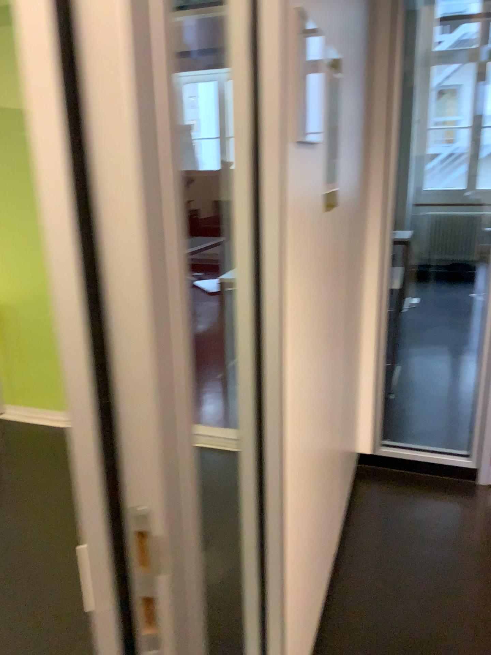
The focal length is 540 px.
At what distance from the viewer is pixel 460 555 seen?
208 centimetres

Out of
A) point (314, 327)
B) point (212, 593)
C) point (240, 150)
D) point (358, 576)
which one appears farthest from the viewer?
point (358, 576)

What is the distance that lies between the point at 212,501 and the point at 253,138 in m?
1.58

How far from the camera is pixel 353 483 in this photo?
8.63ft

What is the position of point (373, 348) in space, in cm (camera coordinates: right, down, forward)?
(62, 13, 262)

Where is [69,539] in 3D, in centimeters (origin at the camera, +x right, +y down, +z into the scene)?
(-72, 90, 222)

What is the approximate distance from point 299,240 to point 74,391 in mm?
690

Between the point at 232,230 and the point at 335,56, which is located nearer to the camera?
the point at 232,230

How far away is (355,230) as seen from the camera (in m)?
2.41

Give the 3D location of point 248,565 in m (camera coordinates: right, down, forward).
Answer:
(0.01, 0.51, 1.13)

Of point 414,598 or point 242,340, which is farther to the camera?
point 414,598

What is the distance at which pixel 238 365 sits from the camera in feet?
3.27

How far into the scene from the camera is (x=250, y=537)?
3.69 feet

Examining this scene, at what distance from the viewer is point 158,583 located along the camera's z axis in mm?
631

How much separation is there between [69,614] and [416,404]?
2407 millimetres

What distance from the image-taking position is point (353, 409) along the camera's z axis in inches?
104

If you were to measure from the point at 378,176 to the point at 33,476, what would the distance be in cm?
219

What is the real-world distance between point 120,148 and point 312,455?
4.11 feet

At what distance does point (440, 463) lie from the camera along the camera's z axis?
103 inches

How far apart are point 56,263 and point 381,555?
1987 millimetres

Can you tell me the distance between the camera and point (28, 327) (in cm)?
316

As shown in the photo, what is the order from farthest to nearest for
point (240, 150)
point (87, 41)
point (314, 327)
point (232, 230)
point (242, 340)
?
point (314, 327) > point (242, 340) > point (232, 230) > point (240, 150) > point (87, 41)

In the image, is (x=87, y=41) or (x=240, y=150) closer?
(x=87, y=41)
